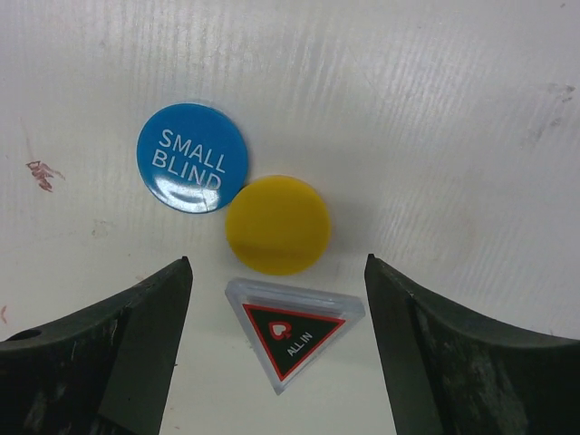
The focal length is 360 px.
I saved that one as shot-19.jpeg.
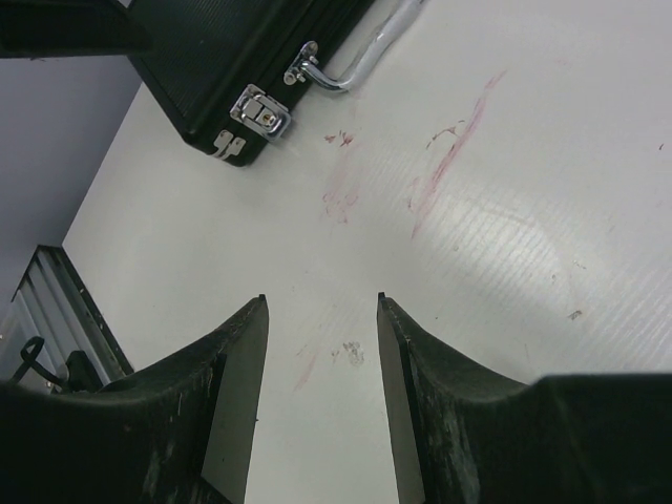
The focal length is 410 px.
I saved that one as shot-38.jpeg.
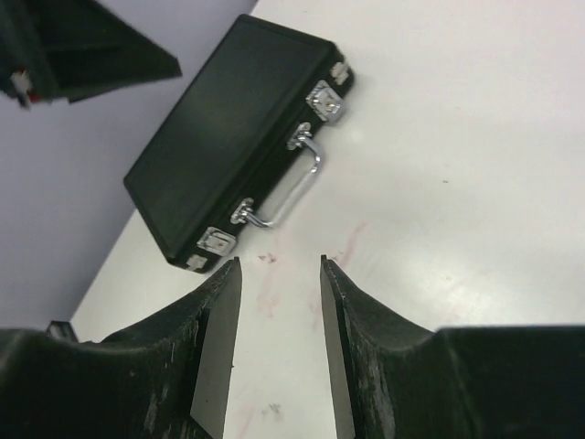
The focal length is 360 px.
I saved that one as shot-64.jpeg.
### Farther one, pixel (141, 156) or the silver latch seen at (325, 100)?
Pixel (141, 156) is the farther one.

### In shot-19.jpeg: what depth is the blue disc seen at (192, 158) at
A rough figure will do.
The depth is 0.16 meters.

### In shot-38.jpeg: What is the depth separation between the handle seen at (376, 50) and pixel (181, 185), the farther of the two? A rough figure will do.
Around 0.11 meters, I think.

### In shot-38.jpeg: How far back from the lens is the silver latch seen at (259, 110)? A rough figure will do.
Its depth is about 0.30 meters.

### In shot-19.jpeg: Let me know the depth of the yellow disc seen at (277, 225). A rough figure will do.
0.17 meters or so.

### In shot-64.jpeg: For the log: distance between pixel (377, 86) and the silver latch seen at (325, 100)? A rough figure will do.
It comes to 0.06 meters.

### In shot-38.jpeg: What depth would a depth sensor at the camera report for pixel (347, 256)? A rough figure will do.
Roughly 0.28 meters.

